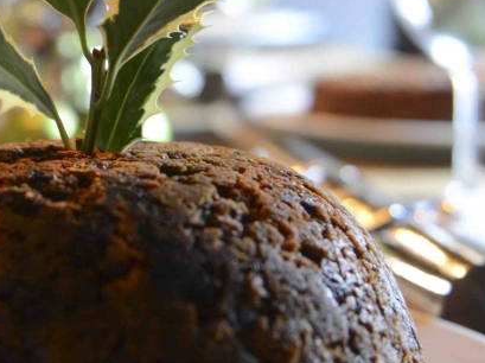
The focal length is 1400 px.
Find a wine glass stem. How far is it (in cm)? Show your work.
Position in the image: (465, 132)
Opposite edges: (458, 204), (466, 68)
Apparent size = sqrt((466 - 458)**2 + (204 - 68)**2) = 136 px
True size ~ 8.6 cm
Distance from the camera = focal length * true size / apparent size = 1400 * 8.6 / 136 = 88.5 cm
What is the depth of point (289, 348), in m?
0.535
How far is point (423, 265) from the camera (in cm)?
64.4
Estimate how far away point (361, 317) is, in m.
0.555
